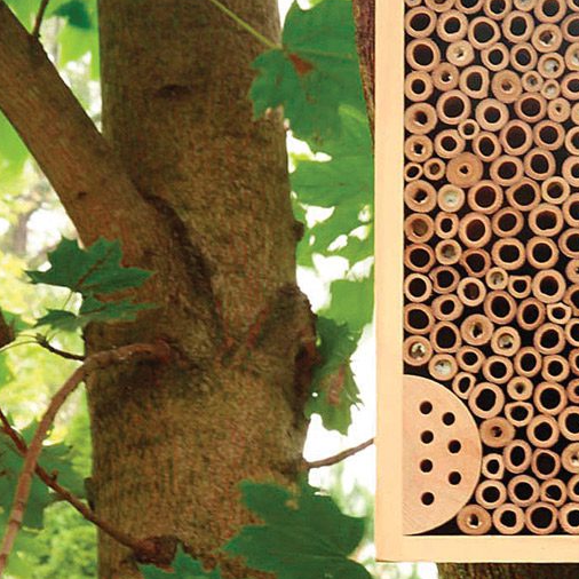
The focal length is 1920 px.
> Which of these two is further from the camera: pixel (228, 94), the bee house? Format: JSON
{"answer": "pixel (228, 94)"}
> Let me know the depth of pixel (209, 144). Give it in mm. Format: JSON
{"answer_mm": 1290}
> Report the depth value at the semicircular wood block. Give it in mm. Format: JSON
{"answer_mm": 851}
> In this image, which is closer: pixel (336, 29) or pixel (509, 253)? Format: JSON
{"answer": "pixel (509, 253)"}
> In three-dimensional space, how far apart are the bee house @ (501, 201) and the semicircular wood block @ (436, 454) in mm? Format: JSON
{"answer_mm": 117}
